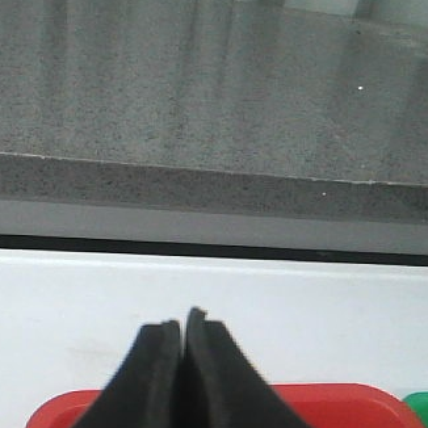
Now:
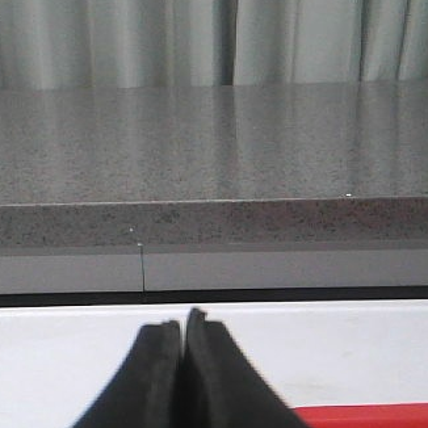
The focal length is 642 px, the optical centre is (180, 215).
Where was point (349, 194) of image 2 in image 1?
[158, 162]
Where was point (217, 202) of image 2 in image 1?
[24, 157]
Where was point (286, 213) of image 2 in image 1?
[95, 174]
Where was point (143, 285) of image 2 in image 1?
out of view
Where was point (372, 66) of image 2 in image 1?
out of view
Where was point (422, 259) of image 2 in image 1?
[216, 223]
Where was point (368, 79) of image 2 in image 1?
out of view
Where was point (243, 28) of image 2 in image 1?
out of view
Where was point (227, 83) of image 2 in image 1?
out of view
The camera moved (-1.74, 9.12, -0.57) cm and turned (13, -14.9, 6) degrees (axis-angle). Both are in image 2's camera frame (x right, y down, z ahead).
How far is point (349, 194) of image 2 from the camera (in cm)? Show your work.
In image 1: (158, 162)
Lens distortion: small
With the camera's turn undone = (158, 162) rotated by (-13, 14.9, -6) degrees = (331, 303)
Shift in y = 303 - 194 = 109 px
Pixels from centre = 303 - 215 = 88 px
Depth = (focal length × move down - pixels from centre × move ahead) / shift = (642 × 9.12 - 88 × (-0.57)) / 109 = (5855.04 - (-50.16)) / 109 = 5905.2 / 109 = 54.2 cm
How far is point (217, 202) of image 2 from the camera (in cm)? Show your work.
In image 1: (24, 157)
Lens distortion: small
With the camera's turn undone = (24, 157) rotated by (-13, 14.9, -6) degrees = (196, 311)
Shift in y = 311 - 202 = 109 px
Pixels from centre = 311 - 215 = 96 px
Depth = (focal length × move down - pixels from centre × move ahead) / shift = (642 × 9.12 - 96 × (-0.57)) / 109 = (5855.04 - (-54.72)) / 109 = 5909.76 / 109 = 54.2 cm
